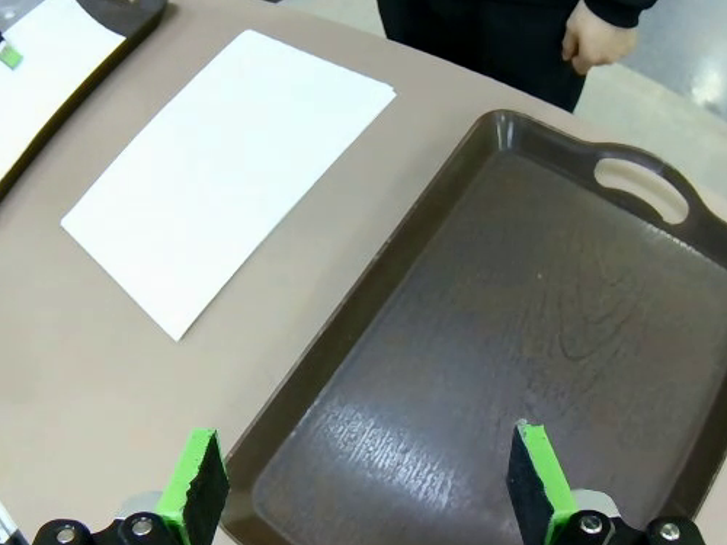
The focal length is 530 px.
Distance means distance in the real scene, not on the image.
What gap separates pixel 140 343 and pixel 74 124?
316 mm

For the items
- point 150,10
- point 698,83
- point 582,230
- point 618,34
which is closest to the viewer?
point 582,230

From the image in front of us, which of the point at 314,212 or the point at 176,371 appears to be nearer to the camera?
the point at 176,371

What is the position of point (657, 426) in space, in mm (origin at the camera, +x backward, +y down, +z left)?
(-314, 107, -205)

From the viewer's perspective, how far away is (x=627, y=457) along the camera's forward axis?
31.1cm

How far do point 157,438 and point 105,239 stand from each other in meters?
0.204

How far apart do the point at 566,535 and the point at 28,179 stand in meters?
0.642

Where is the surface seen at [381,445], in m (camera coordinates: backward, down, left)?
(-0.346, 0.118, -0.012)

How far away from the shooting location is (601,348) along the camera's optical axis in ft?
1.130

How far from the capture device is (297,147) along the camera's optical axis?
0.465 metres

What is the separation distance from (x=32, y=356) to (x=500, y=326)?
42.4 centimetres

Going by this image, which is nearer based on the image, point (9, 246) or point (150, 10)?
point (9, 246)

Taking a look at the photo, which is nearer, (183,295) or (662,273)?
(662,273)

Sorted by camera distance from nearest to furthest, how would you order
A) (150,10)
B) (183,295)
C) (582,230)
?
(582,230) < (183,295) < (150,10)

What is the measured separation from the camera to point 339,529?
32.6 cm

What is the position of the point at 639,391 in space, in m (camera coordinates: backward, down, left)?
(-0.327, 0.083, -0.194)

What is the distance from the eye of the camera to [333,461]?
346 mm

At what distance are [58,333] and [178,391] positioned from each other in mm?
151

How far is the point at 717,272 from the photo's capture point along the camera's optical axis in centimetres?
34.8

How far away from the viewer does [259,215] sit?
1.453 ft

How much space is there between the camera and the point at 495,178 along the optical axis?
1.359ft

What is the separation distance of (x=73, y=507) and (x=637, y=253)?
0.506 meters

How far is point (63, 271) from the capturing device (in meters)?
0.462
